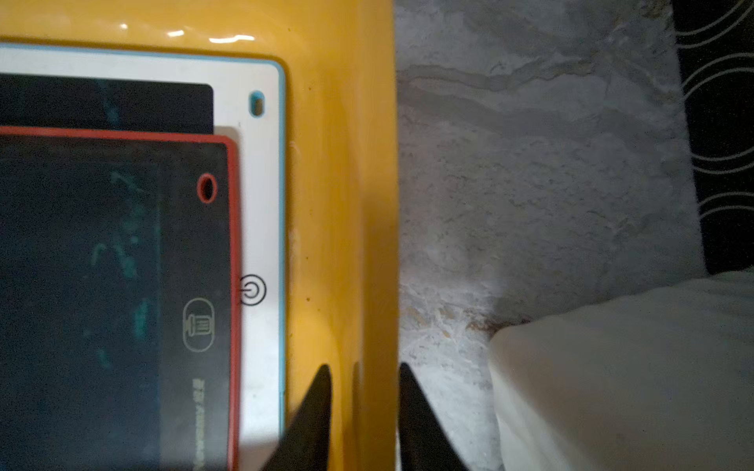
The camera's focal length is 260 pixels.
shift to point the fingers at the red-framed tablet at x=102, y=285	10.2 centimeters left, 2.6 centimeters up
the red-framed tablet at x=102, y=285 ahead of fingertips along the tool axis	1.8 centimeters
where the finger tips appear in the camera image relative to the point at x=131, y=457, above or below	above
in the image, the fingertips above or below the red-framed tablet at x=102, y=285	below
